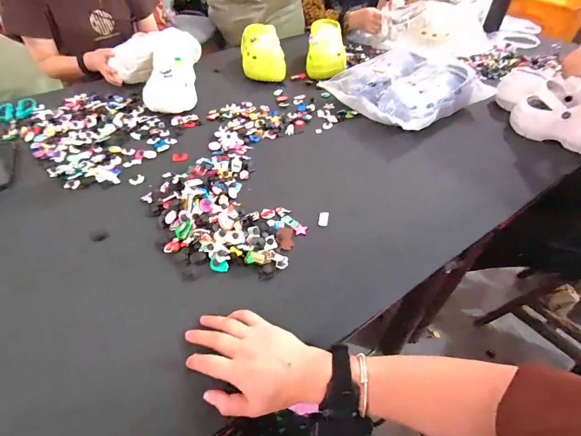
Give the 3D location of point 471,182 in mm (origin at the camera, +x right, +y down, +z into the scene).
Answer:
(507, -102, 909)

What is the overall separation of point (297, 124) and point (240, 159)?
200mm

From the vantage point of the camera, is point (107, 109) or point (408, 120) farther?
point (107, 109)

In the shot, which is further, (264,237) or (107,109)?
(107,109)

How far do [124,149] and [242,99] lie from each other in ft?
1.100

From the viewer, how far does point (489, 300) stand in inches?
57.50

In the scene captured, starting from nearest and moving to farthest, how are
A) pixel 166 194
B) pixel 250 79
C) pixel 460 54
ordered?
pixel 166 194
pixel 250 79
pixel 460 54

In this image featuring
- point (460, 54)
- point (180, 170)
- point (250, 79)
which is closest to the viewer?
point (180, 170)

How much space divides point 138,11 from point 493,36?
1224 mm

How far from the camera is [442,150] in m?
0.908

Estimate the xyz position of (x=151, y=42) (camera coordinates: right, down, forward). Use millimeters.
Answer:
(-392, -493, 883)

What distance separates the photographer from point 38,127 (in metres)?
0.728

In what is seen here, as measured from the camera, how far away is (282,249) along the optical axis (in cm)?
51.8

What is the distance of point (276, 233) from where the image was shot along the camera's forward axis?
53.8 cm

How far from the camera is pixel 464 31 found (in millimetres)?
1080

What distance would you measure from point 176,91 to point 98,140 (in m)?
0.211

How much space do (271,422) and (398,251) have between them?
27.71 inches

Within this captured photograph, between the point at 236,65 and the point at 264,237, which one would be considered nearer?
the point at 264,237

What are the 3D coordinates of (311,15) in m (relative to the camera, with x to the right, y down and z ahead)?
(0.081, -0.804, 1.256)

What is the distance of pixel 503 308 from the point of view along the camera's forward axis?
3.907 ft

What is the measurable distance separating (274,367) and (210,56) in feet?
3.268

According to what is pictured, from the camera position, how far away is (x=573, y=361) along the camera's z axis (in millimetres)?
1100

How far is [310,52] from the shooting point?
905 millimetres
